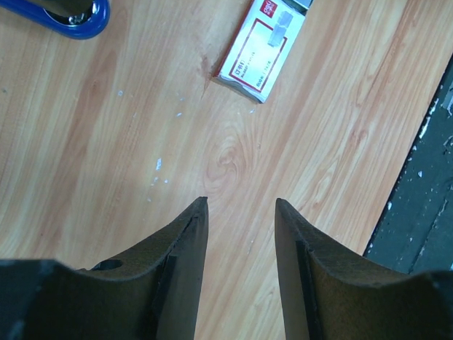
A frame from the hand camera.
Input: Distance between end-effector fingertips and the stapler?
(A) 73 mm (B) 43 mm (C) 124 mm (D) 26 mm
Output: C
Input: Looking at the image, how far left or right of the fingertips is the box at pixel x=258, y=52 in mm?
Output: Right 11 mm.
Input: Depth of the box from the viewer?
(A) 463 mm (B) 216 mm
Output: B
